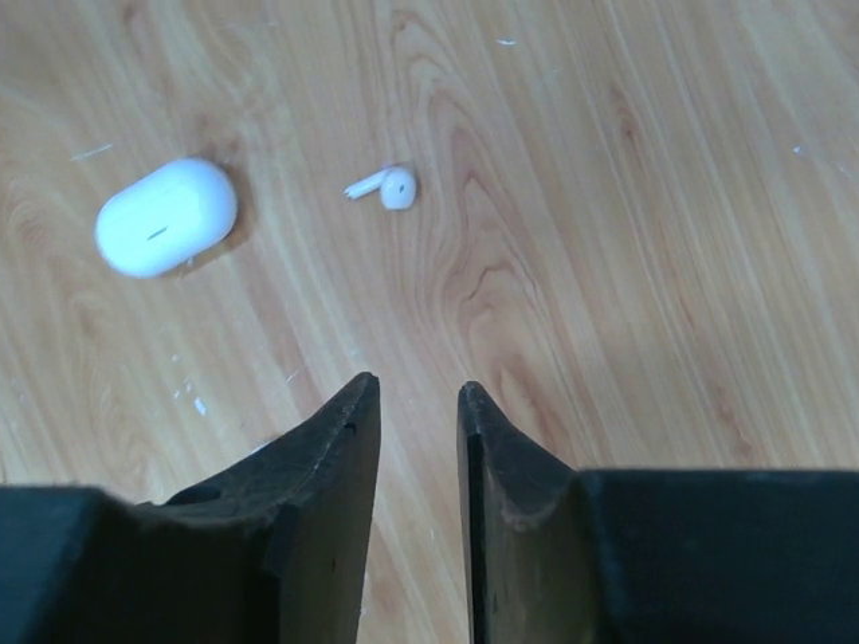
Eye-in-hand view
More than 0.06 m wide: is that true of the cream charging case? Reply YES or NO. -> NO
What's the real length of the cream charging case, longest dimension? Round it. -> 0.07 m
What's the distance from my viewpoint to the cream charging case? Round it. -> 0.25 m
